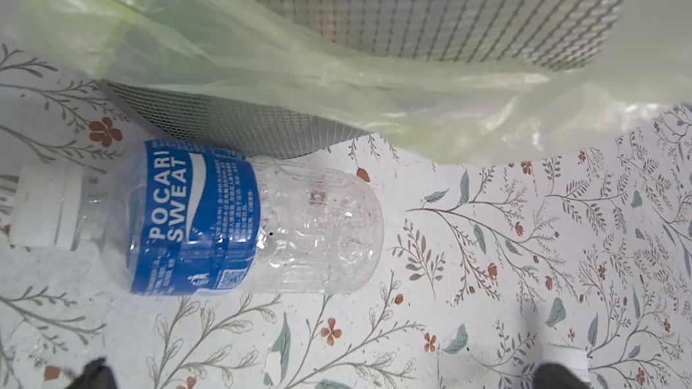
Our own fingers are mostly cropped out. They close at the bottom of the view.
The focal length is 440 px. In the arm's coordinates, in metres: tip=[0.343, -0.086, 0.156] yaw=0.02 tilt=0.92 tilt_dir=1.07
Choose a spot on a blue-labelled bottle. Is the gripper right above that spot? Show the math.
Blue-labelled bottle: at (195, 219)
Going straight down, the gripper lands at: (170, 327)
Error right in the image ≈ -0.010 m, after correcting for the viewing angle (in raw pixels, the point is right of the landing spot)
Error up in the image ≈ 0.042 m
Image right, in the arm's axes = (cos(yaw), sin(yaw)) = (cos(0.02), sin(0.02)) = (1.000, 0.020)
Image up, in the arm's axes = (-sin(yaw), cos(yaw)) = (-0.020, 1.000)
Move = error right × image right + error up × image up = -0.010 × (1.000, 0.020) + 0.042 × (-0.020, 1.000) = (-0.011, 0.042) m
Target = tip + move = (0.343, -0.086) + (-0.011, 0.042) = (0.332, -0.044) m
Distance to move = √((-0.011)² + 0.042²) = 0.043 m
Lined up (within 0.02 m)? 0.043 ≥ 0.02, so no
